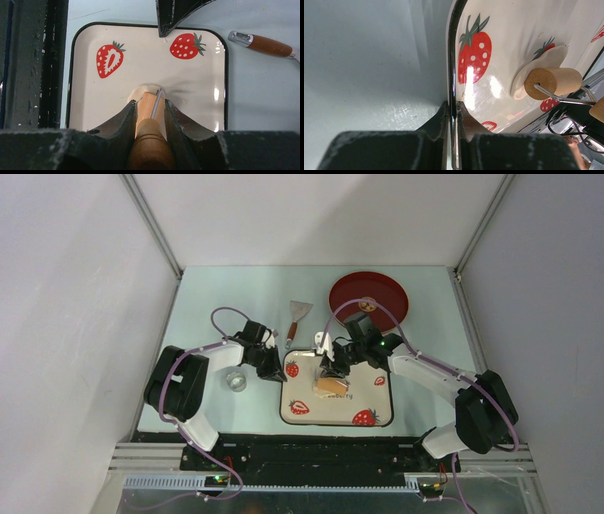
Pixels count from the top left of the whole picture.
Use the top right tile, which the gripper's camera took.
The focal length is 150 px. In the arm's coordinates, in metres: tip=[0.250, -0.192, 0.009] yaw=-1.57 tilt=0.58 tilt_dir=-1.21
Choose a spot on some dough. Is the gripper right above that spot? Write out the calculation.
Dough: pixel (551, 57)
Spot straight below the gripper: (451, 102)
Offset right in the image ≈ 0.158 m
Offset up in the image ≈ 0.007 m
Image right, in the arm's axes = (cos(yaw), sin(yaw)) = (cos(-1.57), sin(-1.57)) = (0.001, -1.000)
Image up, in the arm's axes = (-sin(yaw), cos(yaw)) = (1.000, 0.001)
Move = offset right · image right + offset up · image up = 0.158 · (0.001, -1.000) + 0.007 · (1.000, 0.001) = (0.007, -0.158) m
New position = tip + move = (0.250, -0.192) + (0.007, -0.158) = (0.257, -0.350) m
Distance to move = √(0.007² + (-0.158)²) = 0.158 m
Lined up (within 0.02 m)? 0.158 ≥ 0.02, so no
